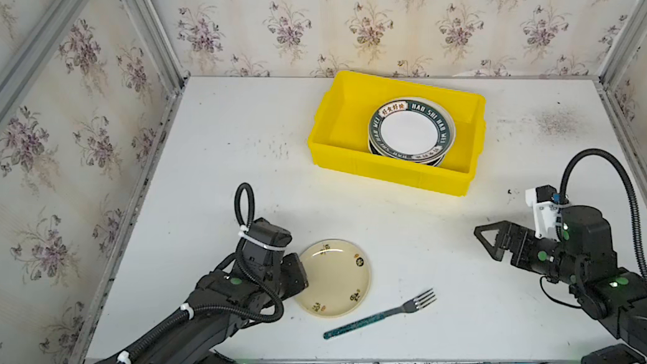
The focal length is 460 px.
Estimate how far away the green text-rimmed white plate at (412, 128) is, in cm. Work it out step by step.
Physical size ≈ 19.6 cm
Edges: (370, 120), (455, 137)
Size in the image = √((455 − 370)² + (137 − 120)²) = 87 px
Depth = focal length × physical size ÷ size in the image = 460 × 19.6 ÷ 87 = 103.6 cm
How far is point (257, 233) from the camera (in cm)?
68.4
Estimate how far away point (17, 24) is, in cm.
73.1
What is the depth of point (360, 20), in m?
1.177
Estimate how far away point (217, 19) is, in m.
1.159
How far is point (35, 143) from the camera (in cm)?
77.2
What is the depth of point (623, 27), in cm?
117.6
